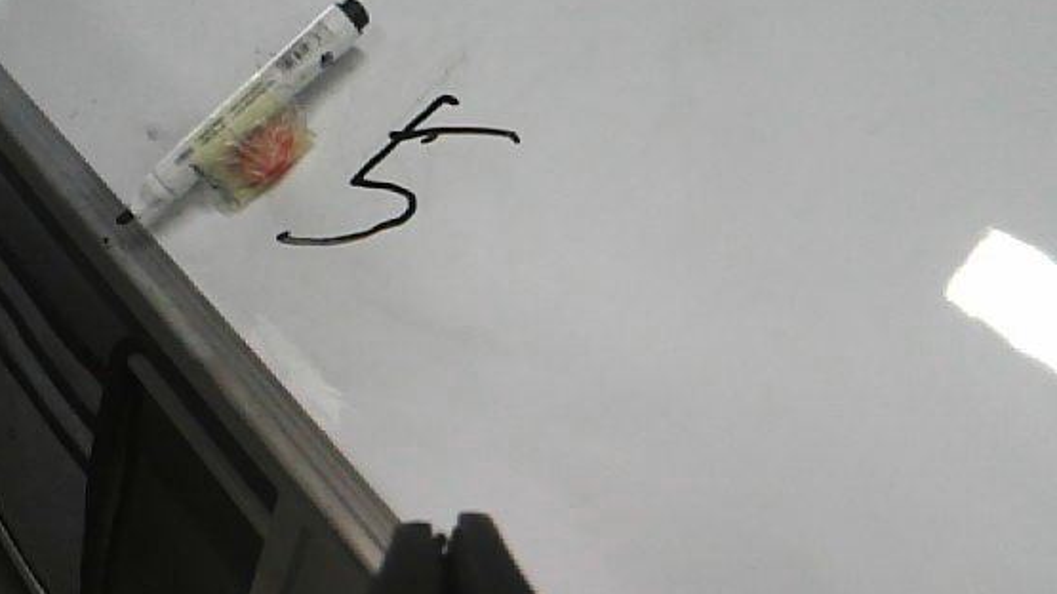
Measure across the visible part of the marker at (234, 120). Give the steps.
Physical size ~ 14.0 cm
Endpoints: (120, 223), (363, 6)
Apparent size = sqrt((363 - 120)**2 + (223 - 6)**2) = 326 px
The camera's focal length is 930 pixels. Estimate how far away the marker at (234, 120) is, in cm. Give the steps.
Distance = focal length * physical size / apparent size = 930 * 14.0 / 326 = 39.9 cm
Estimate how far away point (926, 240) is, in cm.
29.6
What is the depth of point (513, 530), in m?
0.307
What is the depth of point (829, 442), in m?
0.284
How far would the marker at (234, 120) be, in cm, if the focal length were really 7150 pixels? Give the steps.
Distance = focal length * physical size / apparent size = 7150 * 14.0 / 326 = 307.1 cm
